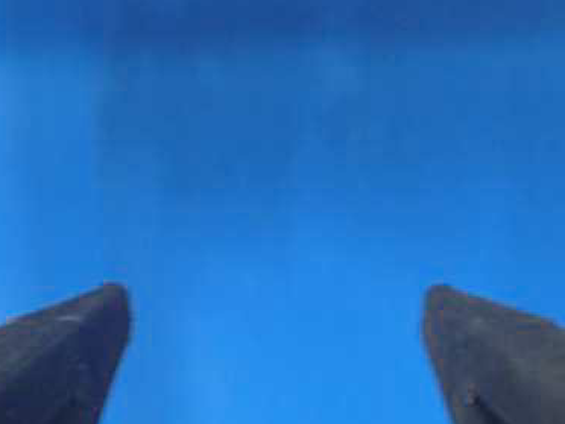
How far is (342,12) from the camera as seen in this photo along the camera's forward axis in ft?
0.734

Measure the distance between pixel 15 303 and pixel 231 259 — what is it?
0.168 ft

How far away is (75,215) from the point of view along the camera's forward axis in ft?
0.744

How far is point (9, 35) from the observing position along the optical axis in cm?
22.1

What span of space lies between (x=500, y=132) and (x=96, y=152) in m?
0.092

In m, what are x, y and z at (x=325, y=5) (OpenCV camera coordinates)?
(0.010, -0.046, 0.223)

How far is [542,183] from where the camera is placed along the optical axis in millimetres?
230

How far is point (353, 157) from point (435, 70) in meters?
0.027

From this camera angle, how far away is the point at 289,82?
0.225m

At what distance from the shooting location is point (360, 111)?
0.744ft

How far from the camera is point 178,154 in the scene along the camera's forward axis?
226mm

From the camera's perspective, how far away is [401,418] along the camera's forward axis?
0.236 meters

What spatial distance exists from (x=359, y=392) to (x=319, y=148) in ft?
0.194

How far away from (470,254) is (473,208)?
0.035 feet

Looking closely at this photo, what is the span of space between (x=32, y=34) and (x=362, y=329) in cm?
10.1

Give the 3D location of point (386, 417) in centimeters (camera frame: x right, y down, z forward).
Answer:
(2.5, 4.9, 23.6)

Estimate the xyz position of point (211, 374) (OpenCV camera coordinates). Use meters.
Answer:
(-0.017, 0.039, 0.233)

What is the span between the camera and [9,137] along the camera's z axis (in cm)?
22.4
